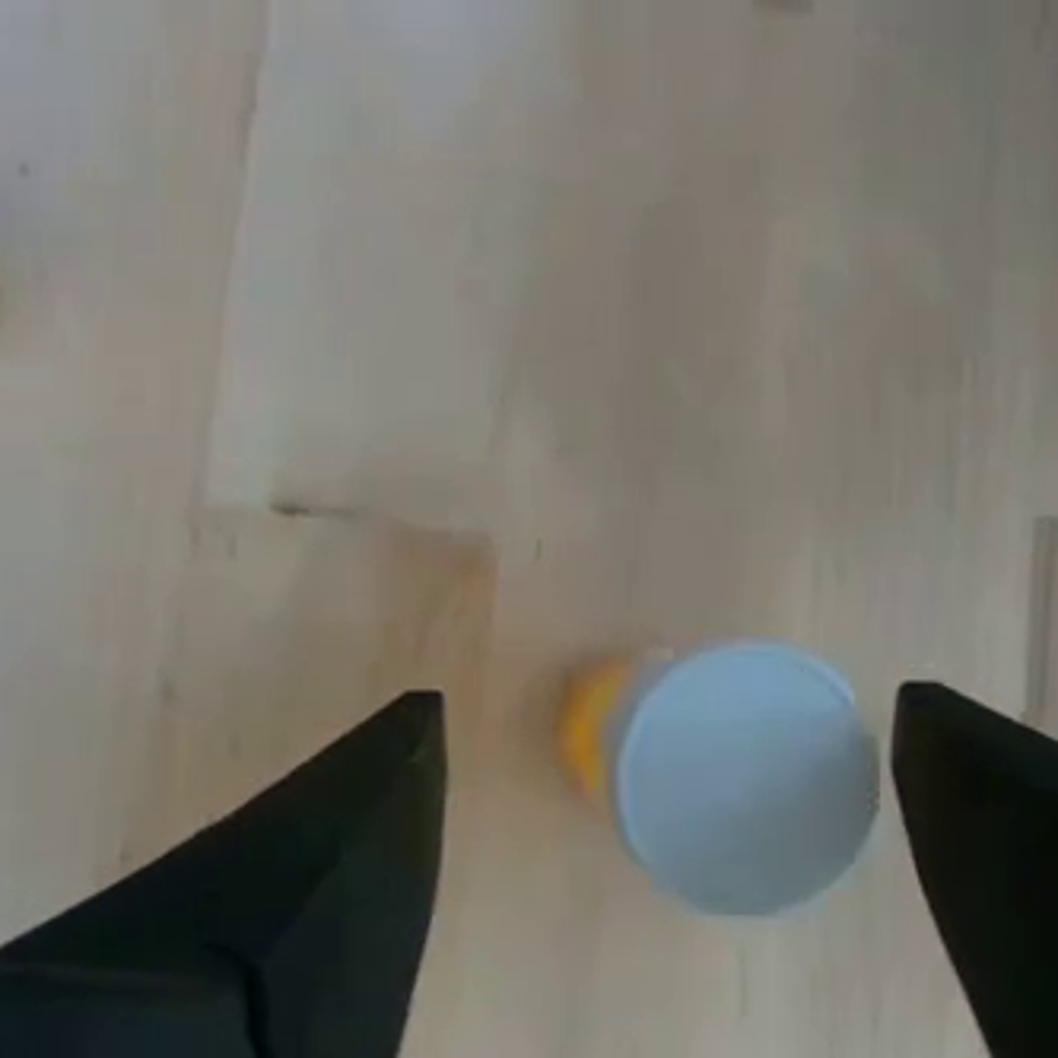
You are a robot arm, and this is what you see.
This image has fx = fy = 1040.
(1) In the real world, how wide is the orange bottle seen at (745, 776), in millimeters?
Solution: 27 millimeters
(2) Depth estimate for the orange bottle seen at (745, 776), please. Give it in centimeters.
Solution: 9.4 centimeters
